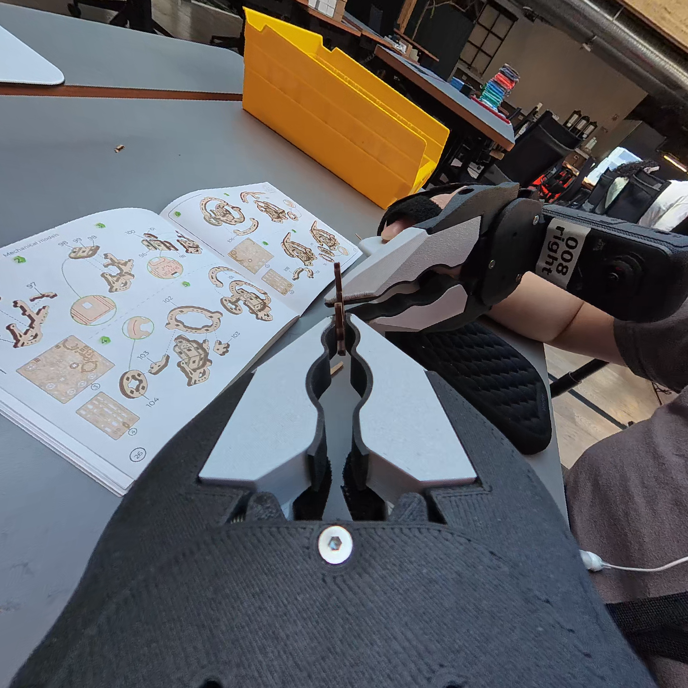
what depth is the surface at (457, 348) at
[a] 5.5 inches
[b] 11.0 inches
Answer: [b] 11.0 inches
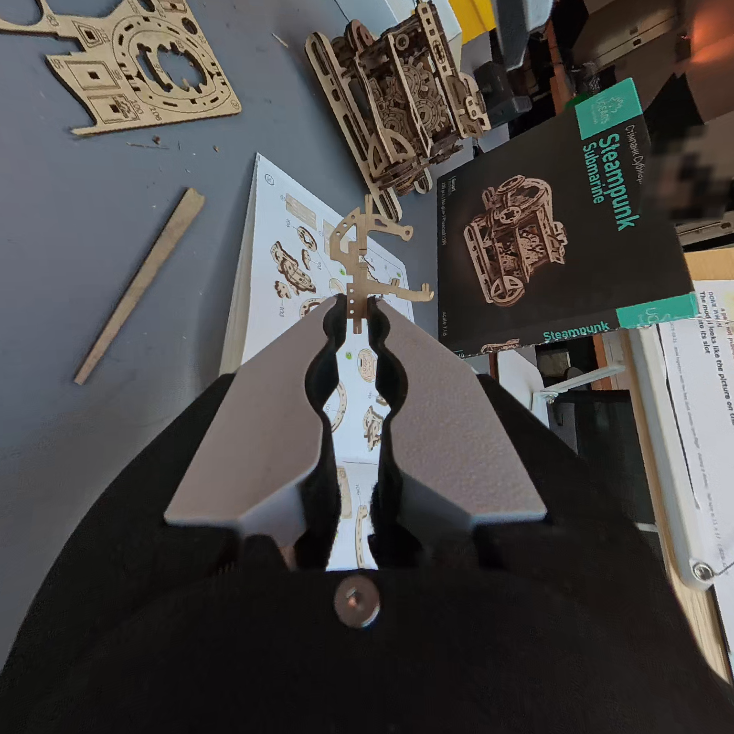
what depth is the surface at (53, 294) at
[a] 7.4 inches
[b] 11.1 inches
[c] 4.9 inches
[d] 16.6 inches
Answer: [c] 4.9 inches
